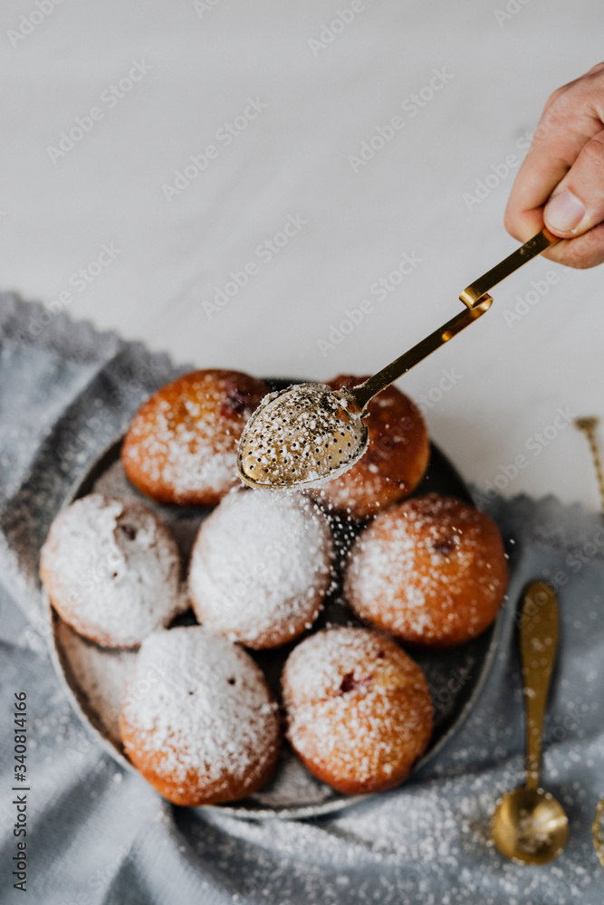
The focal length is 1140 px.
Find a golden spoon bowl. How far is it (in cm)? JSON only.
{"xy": [530, 826], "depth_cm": 49.6}
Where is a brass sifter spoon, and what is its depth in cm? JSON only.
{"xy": [335, 416], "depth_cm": 41.0}
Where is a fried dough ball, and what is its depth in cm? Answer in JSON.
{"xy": [427, 571], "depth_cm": 47.6}
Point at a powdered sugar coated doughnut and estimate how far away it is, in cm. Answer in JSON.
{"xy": [199, 718], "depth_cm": 46.0}
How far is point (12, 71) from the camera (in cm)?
63.3
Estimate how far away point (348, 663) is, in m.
0.468
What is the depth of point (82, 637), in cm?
49.9
